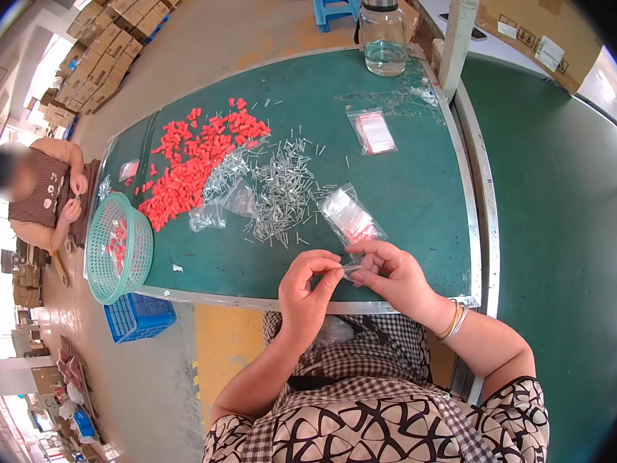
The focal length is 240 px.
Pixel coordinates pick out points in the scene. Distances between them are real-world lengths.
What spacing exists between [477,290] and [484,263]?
0.148ft

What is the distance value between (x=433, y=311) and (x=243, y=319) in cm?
116.1

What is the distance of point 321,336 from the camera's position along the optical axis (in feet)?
1.482

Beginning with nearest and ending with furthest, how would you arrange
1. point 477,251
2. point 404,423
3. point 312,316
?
point 404,423
point 312,316
point 477,251

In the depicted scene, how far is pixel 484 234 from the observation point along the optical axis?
0.314 metres

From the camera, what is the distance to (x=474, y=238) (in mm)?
315

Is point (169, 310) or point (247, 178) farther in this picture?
point (169, 310)

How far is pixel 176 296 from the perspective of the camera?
0.440 m

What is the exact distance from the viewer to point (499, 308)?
27.8 centimetres

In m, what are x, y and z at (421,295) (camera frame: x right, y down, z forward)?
(0.141, 0.077, 0.262)

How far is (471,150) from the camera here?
1.128ft

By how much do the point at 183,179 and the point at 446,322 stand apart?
0.557 m

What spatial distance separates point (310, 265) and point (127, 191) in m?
0.643

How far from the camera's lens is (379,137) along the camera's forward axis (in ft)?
1.209

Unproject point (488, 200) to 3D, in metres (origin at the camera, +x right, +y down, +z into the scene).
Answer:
(0.301, -0.056, 0.309)

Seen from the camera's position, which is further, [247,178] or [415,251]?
[247,178]

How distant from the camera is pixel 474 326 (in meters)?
0.246

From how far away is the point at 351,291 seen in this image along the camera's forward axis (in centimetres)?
34.8

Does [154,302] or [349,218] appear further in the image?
[154,302]

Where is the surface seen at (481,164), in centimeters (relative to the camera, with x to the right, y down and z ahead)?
(30.0, -12.0, 31.7)

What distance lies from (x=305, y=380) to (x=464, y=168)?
1.479 ft

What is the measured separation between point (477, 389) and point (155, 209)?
2.515ft

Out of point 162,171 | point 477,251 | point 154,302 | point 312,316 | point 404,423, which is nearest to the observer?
point 404,423
